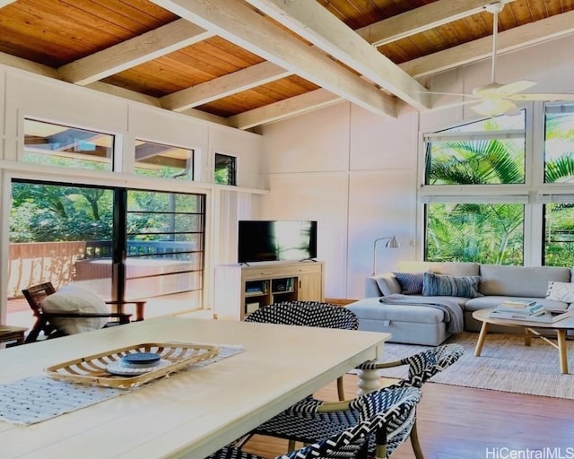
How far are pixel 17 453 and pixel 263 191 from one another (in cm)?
783

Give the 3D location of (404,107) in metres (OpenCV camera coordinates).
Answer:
(1.69, -1.76, 8.27)

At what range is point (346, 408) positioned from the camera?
206cm

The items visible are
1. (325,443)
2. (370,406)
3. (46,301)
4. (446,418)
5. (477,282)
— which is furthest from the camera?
(477,282)

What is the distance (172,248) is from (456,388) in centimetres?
433

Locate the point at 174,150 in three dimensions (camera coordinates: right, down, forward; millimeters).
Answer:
(-1465, -1033, 7496)

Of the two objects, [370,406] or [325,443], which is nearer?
[325,443]

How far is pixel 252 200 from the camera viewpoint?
8.98 m

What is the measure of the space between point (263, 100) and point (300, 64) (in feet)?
7.95

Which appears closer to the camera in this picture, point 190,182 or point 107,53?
point 107,53

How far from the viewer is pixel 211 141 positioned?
314 inches

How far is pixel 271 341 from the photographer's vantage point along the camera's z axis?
2.40 m

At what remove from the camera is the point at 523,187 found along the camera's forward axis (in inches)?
301

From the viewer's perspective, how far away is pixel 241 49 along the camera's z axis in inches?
245

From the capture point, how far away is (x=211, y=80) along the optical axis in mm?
6910

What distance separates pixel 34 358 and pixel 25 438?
84 centimetres

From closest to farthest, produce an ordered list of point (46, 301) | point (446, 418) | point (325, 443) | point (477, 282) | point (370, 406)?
point (325, 443)
point (370, 406)
point (446, 418)
point (46, 301)
point (477, 282)

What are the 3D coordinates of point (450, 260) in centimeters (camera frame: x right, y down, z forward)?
(230, 43, 809)

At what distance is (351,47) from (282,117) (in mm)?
3213

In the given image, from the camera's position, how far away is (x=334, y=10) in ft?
18.5

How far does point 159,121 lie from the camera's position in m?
7.06

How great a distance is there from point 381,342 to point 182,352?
0.88 meters

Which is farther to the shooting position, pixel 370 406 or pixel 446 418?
pixel 446 418
